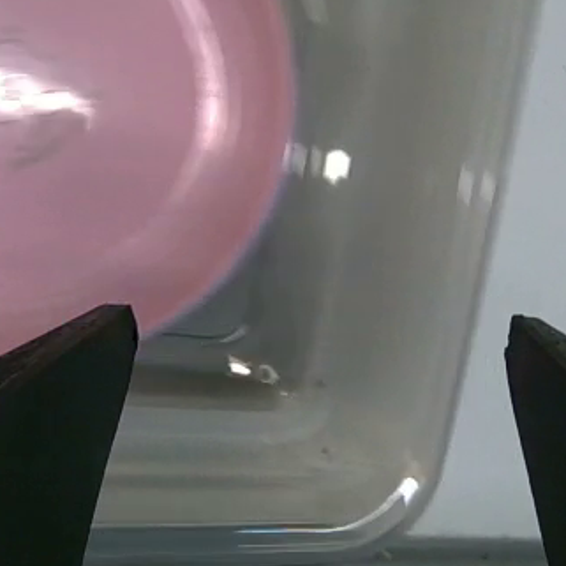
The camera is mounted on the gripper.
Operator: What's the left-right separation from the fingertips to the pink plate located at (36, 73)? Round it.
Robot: 11 cm to the left to line up with the pink plate located at (36, 73).
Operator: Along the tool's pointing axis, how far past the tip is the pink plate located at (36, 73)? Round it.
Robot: Close to 13 cm.
